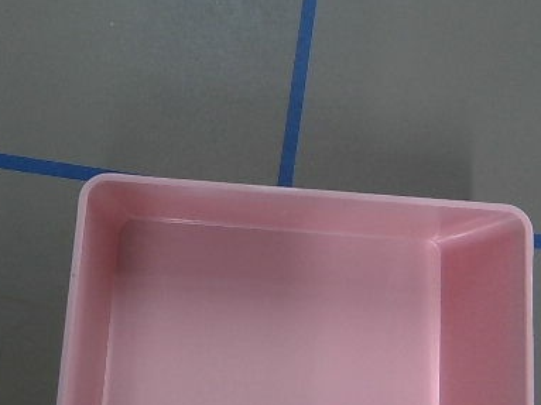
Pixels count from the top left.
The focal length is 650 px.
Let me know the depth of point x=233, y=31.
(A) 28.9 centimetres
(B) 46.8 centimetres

B

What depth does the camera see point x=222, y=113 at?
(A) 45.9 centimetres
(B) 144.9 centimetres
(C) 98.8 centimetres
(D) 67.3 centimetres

A

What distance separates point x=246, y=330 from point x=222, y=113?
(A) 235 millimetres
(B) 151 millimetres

B

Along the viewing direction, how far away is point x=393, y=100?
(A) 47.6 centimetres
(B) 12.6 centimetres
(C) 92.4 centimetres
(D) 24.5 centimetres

A

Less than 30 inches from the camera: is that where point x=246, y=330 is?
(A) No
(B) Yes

B

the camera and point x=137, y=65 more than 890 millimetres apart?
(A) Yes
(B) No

B

